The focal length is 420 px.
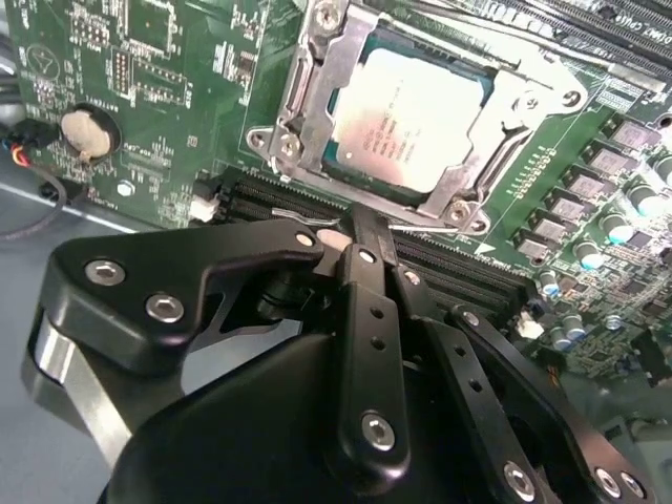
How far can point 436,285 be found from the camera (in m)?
0.191

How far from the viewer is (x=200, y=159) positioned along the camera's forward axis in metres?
0.172

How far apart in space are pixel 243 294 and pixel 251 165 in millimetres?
81

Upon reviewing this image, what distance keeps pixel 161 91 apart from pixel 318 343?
12.3cm

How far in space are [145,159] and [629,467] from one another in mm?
188

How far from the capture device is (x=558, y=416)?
9.1cm

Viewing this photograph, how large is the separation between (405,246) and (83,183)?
5.88 inches

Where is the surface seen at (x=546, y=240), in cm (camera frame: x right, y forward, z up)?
(8.7, 17.0, 0.4)

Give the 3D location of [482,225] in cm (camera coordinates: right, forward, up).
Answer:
(6.1, 17.2, 1.0)

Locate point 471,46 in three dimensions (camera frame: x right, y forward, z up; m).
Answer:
(0.042, 0.127, 0.063)

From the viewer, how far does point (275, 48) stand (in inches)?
5.51

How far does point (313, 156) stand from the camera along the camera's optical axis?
156mm

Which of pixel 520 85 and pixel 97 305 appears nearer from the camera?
pixel 97 305

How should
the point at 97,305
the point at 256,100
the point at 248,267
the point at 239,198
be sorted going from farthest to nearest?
the point at 239,198 > the point at 256,100 > the point at 248,267 > the point at 97,305

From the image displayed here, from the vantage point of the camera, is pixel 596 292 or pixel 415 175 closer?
pixel 415 175

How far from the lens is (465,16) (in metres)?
0.123

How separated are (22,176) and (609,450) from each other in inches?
9.54

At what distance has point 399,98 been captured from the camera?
0.447ft

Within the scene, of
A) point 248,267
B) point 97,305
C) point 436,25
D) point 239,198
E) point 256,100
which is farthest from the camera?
point 239,198

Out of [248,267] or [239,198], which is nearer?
[248,267]

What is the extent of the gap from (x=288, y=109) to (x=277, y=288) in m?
0.072

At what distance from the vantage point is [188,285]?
0.077m

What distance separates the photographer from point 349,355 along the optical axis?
7.5cm
